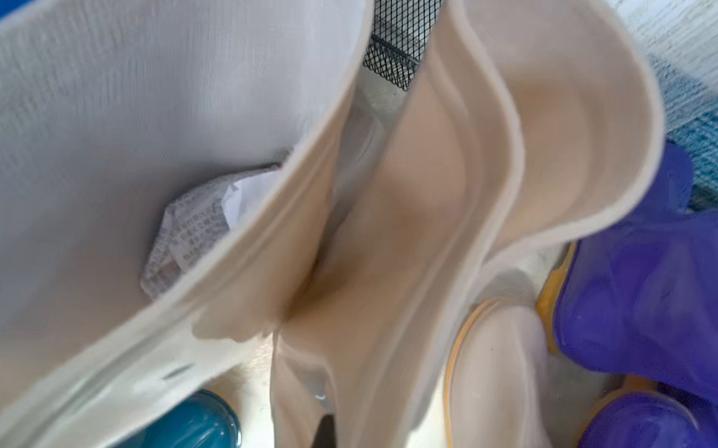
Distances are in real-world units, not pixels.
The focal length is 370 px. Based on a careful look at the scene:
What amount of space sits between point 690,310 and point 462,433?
0.172 meters

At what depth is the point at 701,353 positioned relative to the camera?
0.214 m

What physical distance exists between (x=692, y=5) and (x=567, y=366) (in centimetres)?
28.7

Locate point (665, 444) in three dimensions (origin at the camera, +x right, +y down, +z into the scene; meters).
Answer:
(0.212, 0.143, 0.259)

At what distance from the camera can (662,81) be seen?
0.337 metres

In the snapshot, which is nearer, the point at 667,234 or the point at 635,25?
the point at 667,234

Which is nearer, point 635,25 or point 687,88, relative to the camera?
point 635,25

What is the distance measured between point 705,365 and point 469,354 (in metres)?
0.146

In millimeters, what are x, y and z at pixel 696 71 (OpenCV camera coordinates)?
(286, -121, 317)

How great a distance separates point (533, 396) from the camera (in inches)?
11.13

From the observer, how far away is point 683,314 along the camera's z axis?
0.230 metres

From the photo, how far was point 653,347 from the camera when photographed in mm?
248

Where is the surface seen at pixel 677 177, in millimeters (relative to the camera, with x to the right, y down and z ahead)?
(318, -43, 374)

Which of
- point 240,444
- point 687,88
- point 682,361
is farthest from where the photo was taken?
point 687,88

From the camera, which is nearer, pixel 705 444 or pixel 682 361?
pixel 682 361

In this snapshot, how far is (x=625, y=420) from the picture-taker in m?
0.276

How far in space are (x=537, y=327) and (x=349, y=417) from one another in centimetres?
28.7

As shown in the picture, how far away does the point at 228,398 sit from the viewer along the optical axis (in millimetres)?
307

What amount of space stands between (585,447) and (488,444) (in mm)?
78

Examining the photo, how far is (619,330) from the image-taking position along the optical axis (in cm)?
27.7

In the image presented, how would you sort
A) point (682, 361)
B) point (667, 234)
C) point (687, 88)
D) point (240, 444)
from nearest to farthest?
point (682, 361)
point (667, 234)
point (240, 444)
point (687, 88)

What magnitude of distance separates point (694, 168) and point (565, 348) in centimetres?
25.2

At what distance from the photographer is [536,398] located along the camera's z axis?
28.5cm
